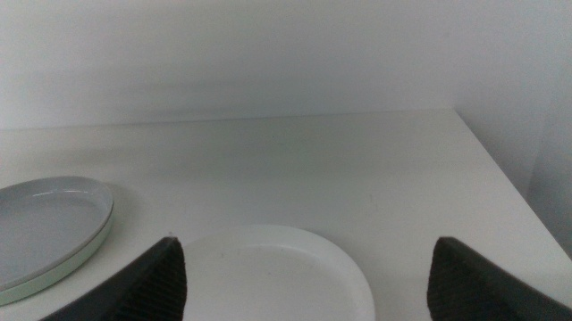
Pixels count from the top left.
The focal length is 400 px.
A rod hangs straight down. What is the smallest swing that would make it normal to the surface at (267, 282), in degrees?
0°.
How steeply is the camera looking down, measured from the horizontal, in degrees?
29°.
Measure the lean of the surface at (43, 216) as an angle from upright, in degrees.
89°.
